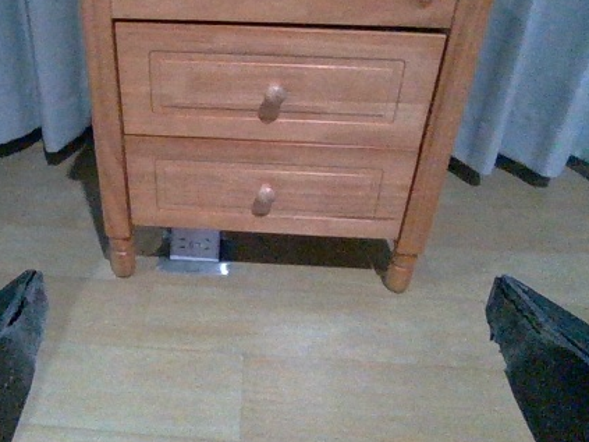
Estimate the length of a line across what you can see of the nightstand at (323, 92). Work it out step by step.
Actual size ≈ 41.7 cm
Endpoints: (89, 79), (464, 100)
Size in the image = √((464 − 89)² + (100 − 79)²) = 376 px
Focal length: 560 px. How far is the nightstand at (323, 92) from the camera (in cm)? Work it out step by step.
Depth = focal length × actual size / size in the image = 560 × 41.7 / 376 = 62.1 cm
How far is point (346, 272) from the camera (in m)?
0.859
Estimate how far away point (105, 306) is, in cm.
79.8
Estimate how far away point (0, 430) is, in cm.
8.6
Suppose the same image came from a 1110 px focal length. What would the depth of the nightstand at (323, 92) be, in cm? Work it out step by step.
Depth = focal length × actual size / size in the image = 1110 × 41.7 / 376 = 123.1 cm
